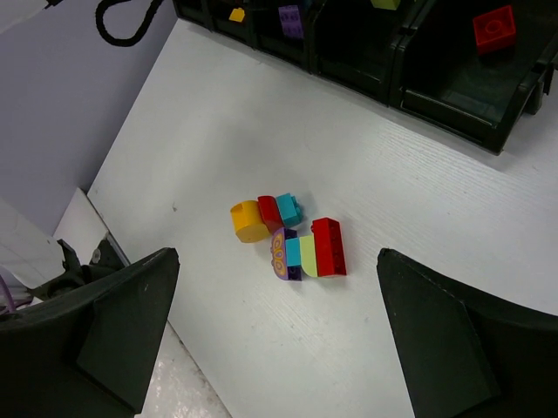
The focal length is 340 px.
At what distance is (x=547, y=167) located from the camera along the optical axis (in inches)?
11.87

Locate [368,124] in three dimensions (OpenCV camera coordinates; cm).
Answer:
(11.0, -9.9, 40.9)

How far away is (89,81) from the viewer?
68.2 centimetres

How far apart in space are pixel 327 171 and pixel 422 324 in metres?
0.335

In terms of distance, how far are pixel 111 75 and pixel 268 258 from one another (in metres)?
0.535

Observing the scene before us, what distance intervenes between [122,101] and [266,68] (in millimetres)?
388

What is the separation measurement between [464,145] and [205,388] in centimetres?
43.9

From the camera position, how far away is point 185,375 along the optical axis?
490mm

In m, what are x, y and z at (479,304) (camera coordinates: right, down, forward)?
(0.049, 0.023, 0.082)

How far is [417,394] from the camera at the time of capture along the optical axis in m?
0.106

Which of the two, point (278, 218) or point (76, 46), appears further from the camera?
point (76, 46)

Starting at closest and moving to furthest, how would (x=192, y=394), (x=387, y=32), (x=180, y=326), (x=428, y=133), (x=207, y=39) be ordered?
(x=428, y=133) → (x=387, y=32) → (x=192, y=394) → (x=180, y=326) → (x=207, y=39)

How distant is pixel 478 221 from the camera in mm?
324

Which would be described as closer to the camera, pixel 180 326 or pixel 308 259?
pixel 308 259

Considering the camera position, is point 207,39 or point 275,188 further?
point 207,39

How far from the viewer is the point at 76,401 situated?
0.254ft

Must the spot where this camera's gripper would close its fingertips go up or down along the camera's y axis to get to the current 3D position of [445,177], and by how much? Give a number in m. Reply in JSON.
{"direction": "up", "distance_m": 0.052}

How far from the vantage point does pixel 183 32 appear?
675 millimetres

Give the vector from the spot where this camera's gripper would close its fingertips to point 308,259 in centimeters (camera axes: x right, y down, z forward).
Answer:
(3.6, 3.6, 23.4)

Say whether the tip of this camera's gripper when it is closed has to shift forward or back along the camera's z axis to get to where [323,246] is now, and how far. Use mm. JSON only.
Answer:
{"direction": "forward", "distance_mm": 226}

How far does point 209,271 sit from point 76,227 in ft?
1.384

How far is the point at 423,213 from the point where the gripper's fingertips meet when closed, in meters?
0.255

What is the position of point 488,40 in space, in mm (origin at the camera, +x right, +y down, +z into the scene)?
(210, -165, 335)

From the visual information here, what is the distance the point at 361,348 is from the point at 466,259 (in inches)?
5.50

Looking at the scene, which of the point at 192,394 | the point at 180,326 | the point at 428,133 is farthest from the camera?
the point at 180,326

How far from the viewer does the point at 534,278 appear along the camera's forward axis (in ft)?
0.956

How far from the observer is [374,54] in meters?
0.419
